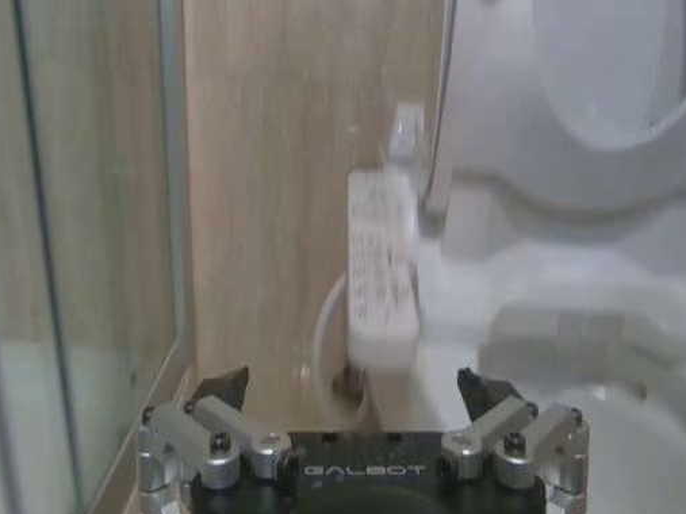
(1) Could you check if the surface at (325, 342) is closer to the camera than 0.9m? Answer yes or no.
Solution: yes
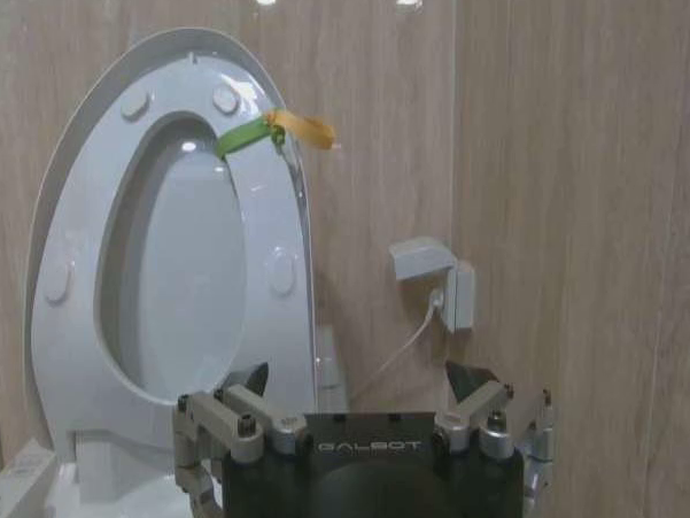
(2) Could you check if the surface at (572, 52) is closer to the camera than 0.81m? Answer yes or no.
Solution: yes
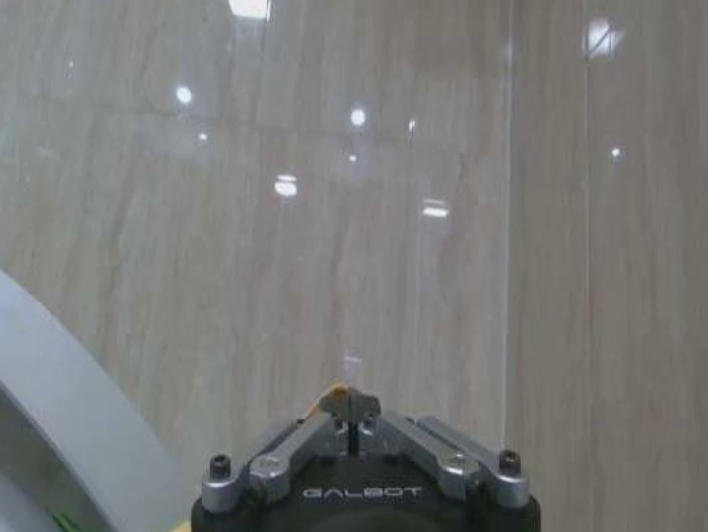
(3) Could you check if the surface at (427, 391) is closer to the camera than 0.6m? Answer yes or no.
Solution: no
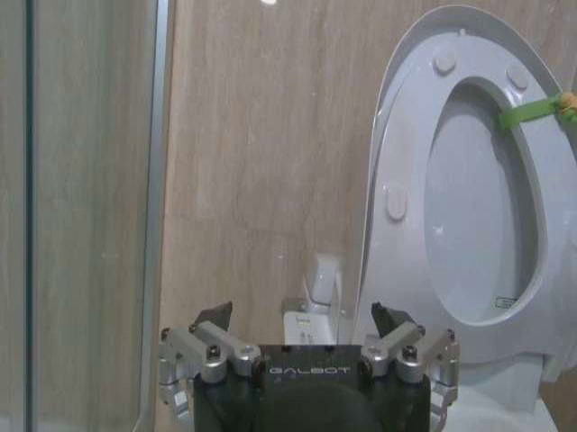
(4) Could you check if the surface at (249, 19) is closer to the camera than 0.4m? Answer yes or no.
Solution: no
